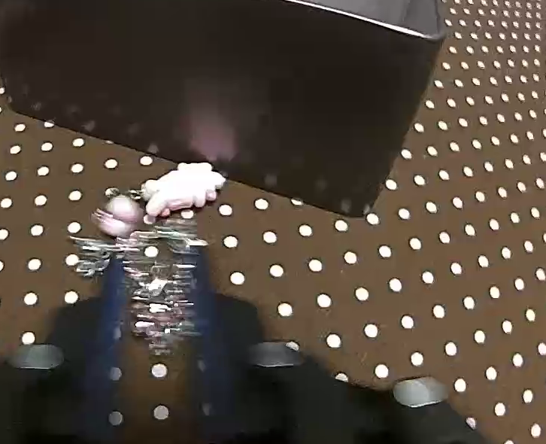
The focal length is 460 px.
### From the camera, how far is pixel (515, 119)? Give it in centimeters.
Looks like 19 cm.

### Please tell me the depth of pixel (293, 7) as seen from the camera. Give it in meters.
0.10 m or so.

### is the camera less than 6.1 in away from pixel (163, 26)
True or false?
True.

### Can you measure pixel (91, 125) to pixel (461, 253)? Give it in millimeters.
135 mm

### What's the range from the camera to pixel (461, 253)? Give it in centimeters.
Roughly 15 cm from the viewpoint.

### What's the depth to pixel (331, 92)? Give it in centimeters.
I'd estimate 11 cm.

